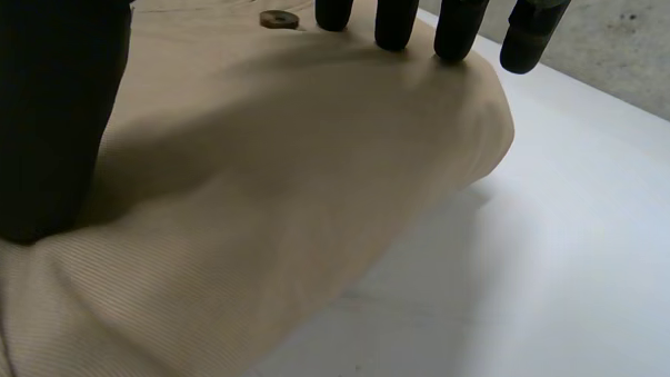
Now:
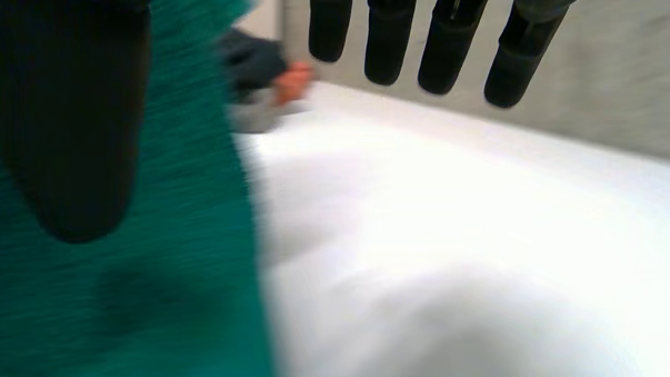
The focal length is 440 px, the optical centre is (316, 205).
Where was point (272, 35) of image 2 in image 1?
out of view
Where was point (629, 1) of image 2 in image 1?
out of view
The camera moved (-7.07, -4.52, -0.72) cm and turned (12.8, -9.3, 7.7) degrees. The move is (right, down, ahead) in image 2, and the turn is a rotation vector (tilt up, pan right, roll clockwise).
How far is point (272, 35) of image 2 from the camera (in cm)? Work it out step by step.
In image 1: out of view, so can't triangulate
Depth by eye ≈ 93.2 cm
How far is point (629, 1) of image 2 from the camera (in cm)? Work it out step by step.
In image 1: out of view, so can't triangulate
Depth by eye ≈ 50.3 cm
